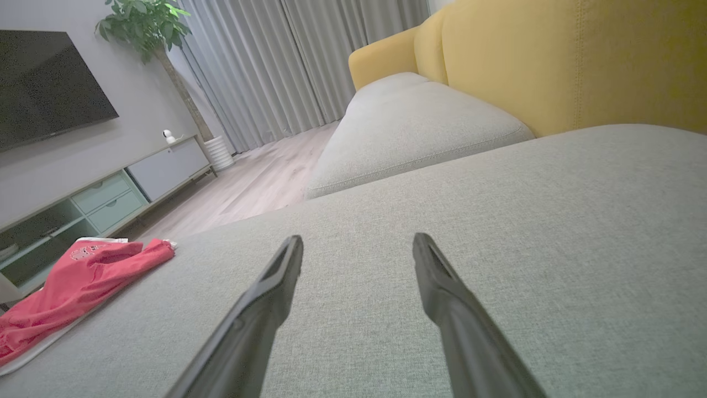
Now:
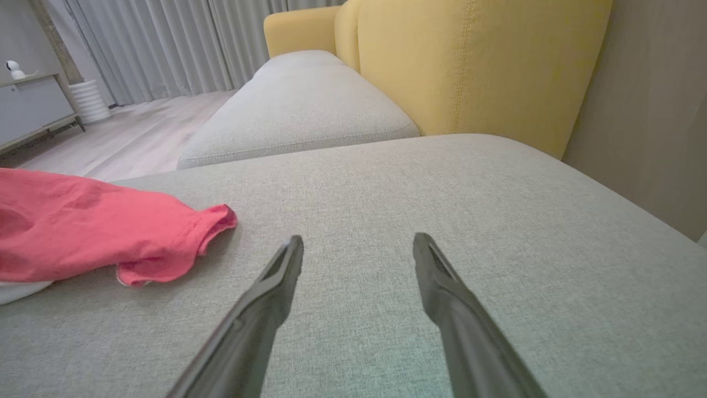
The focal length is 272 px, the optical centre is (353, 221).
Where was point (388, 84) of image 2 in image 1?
[486, 90]
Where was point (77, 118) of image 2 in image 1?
[211, 167]
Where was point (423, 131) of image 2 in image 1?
[537, 132]
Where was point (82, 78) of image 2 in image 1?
[212, 135]
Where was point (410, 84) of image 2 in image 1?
[515, 86]
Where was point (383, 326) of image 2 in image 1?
[566, 320]
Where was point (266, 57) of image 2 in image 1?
[352, 90]
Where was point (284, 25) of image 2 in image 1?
[367, 57]
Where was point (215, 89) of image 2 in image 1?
[311, 127]
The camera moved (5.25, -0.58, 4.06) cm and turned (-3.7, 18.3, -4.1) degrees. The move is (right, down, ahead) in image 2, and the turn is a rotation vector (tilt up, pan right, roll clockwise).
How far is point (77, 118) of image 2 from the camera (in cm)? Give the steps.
Match in image 1: (211, 167)
Lens distortion: too large to triangulate
Estimated depth ≈ 230.0 cm
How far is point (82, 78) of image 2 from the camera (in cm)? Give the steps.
Match in image 1: (212, 135)
Lens distortion: too large to triangulate
Estimated depth ≈ 252.3 cm
